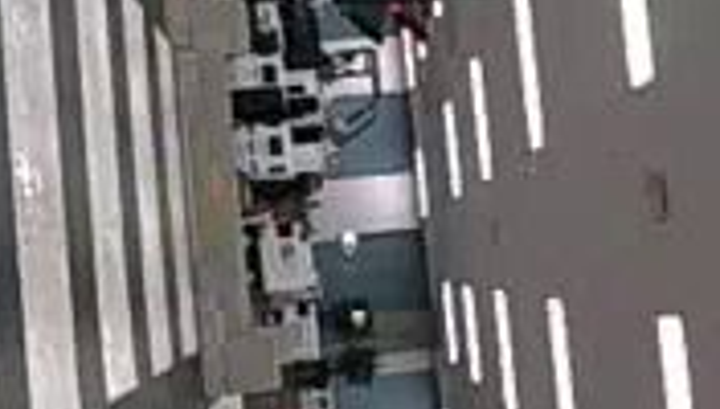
[request] Which object lies further away from the lens, pixel [87, 312] or pixel [10, 214]?
[reply] pixel [87, 312]
[request] What's the camera's distance to pixel [87, 235]? [m]
[reply] 4.02
[request] What's the range from the camera to pixel [660, 157]? [m]
[reply] 4.27
[request] 5.5 meters: is pixel [517, 210] farther than that from the camera?
[reply] yes
[request] Distance of pixel [108, 137] from the lens? [m]
[reply] 4.57
